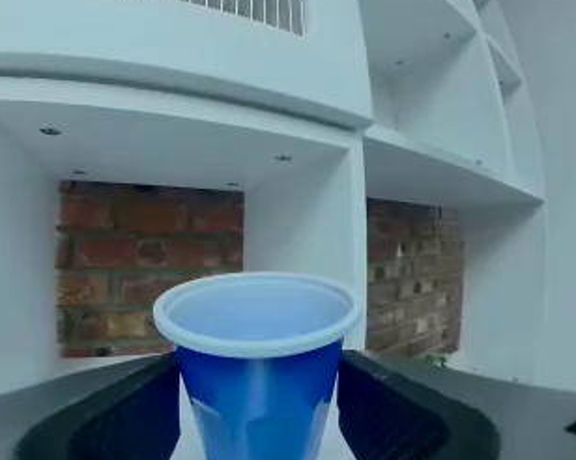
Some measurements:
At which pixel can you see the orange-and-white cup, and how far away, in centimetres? I can't tell, because I don't see any orange-and-white cup.
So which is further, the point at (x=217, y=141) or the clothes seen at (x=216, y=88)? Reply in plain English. I don't see any clothes in this image.
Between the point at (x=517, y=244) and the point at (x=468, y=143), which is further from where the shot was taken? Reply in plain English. The point at (x=517, y=244).
